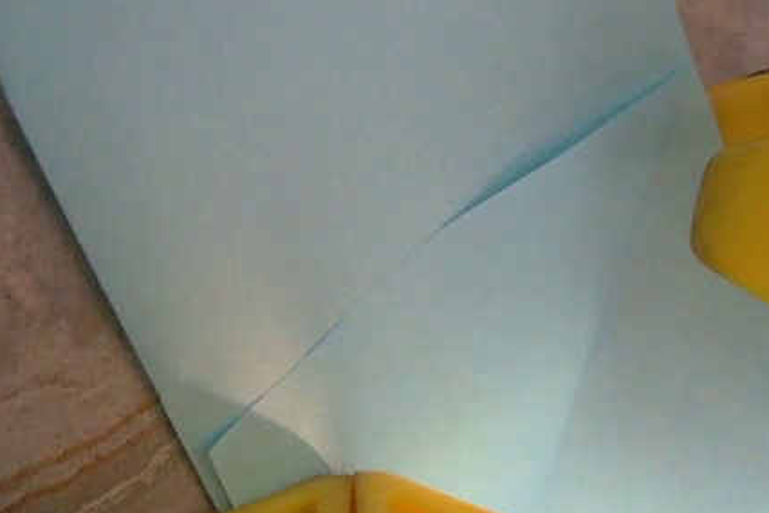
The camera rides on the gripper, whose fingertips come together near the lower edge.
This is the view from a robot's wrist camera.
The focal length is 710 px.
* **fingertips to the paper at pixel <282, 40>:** 6 cm
